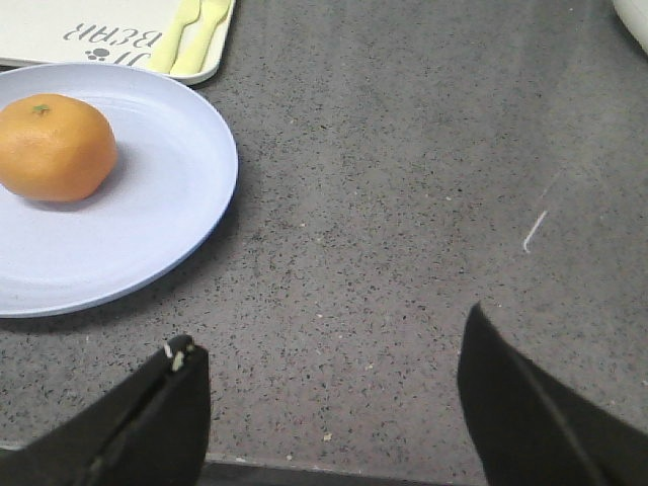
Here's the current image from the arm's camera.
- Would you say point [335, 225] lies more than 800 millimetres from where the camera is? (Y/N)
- N.
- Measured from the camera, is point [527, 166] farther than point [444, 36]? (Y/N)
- N.
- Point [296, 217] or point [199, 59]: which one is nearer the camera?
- Point [296, 217].
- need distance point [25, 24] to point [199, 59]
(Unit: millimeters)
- About 168 millimetres.
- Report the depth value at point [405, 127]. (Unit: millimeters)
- About 441 millimetres.
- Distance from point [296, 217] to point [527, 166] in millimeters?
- About 208 millimetres.
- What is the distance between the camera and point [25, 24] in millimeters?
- About 468 millimetres.
